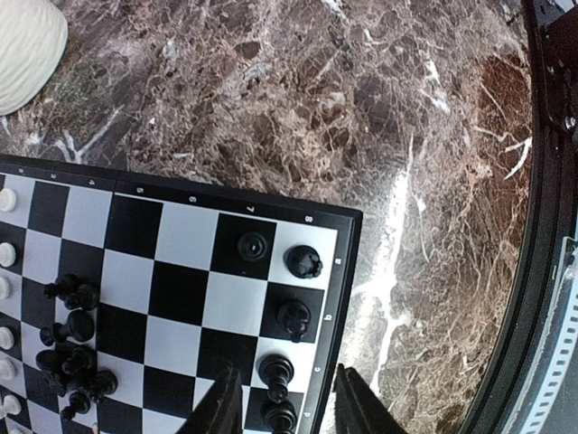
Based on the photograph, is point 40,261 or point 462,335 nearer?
point 40,261

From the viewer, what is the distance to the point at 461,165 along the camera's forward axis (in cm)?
19.2

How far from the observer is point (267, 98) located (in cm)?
18.5

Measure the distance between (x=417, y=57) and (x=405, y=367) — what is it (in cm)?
22.2

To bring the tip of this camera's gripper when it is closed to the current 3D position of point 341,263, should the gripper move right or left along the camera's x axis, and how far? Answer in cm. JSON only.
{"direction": "right", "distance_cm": 3.1}

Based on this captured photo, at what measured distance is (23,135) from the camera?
17.2cm

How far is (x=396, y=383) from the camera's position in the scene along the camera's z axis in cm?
18.0

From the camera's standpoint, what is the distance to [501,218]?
0.192 metres

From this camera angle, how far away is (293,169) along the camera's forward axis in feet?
0.603

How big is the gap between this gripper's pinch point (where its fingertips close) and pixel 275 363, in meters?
0.067

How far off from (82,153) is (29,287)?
0.096 metres

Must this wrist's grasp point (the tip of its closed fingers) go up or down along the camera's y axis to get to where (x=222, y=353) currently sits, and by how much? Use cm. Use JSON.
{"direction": "down", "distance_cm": 2.0}

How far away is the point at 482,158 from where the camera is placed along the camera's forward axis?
19.4cm

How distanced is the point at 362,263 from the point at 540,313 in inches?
7.07

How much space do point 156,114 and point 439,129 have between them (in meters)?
0.191

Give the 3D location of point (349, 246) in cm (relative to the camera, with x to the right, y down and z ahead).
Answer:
(3.7, 1.5, 16.6)

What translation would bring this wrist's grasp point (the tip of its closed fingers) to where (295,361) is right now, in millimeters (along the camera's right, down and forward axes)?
(6, 26, 68)

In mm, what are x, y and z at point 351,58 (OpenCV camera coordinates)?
(49, -110, 191)

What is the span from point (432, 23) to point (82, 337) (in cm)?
33.1

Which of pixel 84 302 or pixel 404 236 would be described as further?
pixel 404 236

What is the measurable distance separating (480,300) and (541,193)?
110 millimetres

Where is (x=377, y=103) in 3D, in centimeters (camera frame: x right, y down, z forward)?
(6.4, -7.6, 19.0)

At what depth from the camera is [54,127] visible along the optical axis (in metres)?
0.175

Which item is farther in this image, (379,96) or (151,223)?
(379,96)

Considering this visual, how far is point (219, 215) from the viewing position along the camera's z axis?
0.163 m
